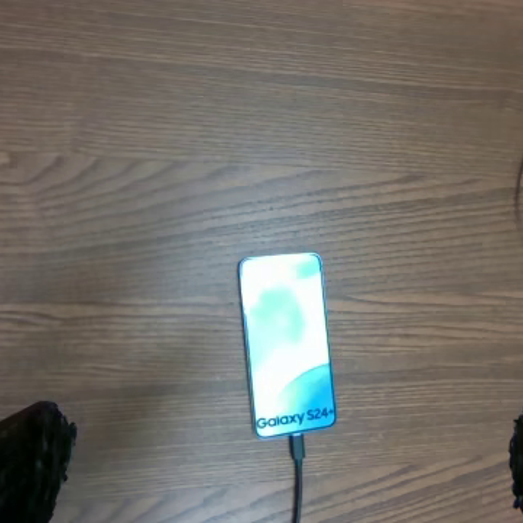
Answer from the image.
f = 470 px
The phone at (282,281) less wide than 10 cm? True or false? true
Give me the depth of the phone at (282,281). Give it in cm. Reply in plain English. The distance between the camera and the phone at (282,281) comes out to 42.4 cm.
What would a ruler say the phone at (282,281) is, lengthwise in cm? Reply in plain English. The longest visible dimension of the phone at (282,281) is 15.7 cm.
